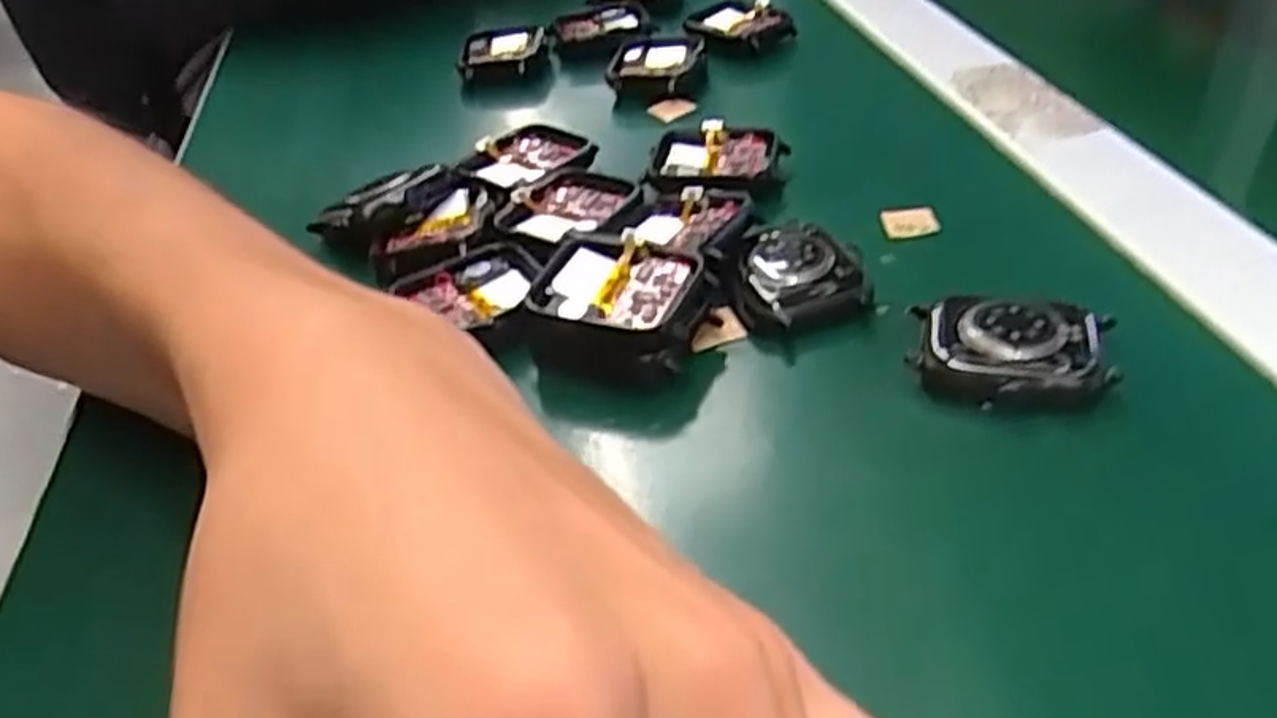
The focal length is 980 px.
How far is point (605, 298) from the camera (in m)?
0.256
